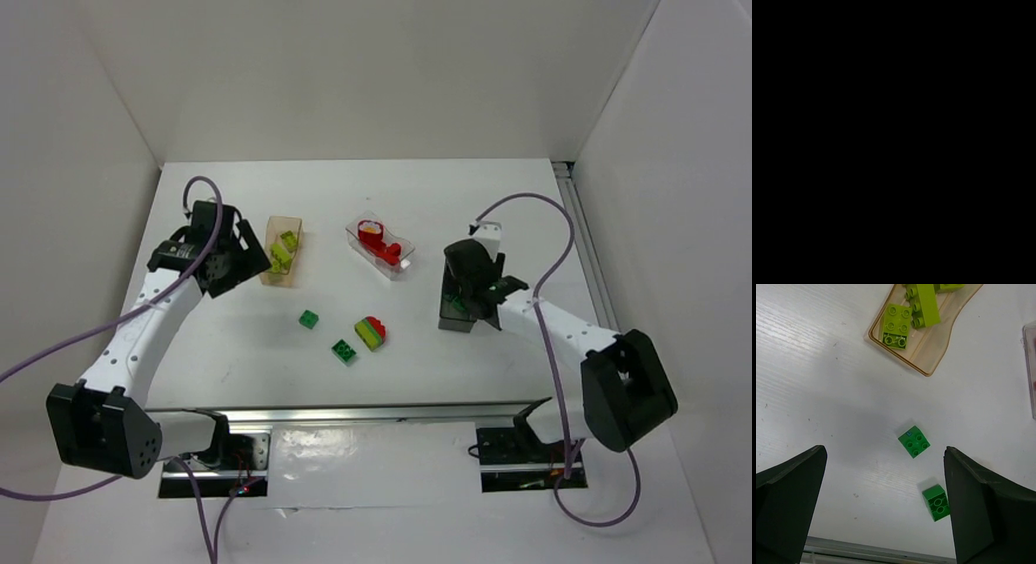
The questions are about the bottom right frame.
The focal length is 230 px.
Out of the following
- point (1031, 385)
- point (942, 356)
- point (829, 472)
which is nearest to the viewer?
point (942, 356)

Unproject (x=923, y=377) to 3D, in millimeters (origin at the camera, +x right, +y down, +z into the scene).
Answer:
(38, -64, 315)

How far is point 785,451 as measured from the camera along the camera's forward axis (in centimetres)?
29.1

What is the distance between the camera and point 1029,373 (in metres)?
0.36

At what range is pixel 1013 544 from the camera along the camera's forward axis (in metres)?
0.06

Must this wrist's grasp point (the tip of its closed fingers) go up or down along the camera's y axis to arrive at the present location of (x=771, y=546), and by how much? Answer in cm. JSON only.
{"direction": "down", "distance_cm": 2.8}

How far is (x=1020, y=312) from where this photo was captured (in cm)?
32.8

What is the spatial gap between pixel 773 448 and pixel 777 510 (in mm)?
226

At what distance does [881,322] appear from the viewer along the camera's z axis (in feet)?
0.88

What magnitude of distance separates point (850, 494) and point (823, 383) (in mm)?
164

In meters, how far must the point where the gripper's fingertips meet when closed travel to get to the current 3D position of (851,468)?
0.19

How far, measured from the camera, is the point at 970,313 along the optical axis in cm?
30.9

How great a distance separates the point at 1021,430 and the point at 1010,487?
0.35m

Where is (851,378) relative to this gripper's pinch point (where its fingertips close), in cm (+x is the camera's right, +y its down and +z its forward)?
(-4.6, -7.6, 13.9)

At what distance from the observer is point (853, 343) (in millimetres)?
278

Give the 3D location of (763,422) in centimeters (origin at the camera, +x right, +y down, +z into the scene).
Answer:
(-16.2, -0.1, 27.4)

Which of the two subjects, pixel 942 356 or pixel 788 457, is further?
pixel 788 457

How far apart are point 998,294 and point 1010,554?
1.121 ft

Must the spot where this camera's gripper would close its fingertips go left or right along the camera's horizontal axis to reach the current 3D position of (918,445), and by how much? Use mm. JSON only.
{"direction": "right", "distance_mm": 41}

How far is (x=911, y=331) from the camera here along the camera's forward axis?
292 millimetres

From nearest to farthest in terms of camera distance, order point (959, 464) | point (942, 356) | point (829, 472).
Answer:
1. point (959, 464)
2. point (942, 356)
3. point (829, 472)

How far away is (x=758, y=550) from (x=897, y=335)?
0.25 m

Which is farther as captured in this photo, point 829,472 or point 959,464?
point 829,472

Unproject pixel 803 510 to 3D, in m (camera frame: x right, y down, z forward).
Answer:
(-0.046, 0.043, 0.111)

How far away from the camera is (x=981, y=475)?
0.311 ft

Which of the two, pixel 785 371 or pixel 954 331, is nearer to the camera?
pixel 785 371

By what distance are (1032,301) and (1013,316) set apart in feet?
0.12
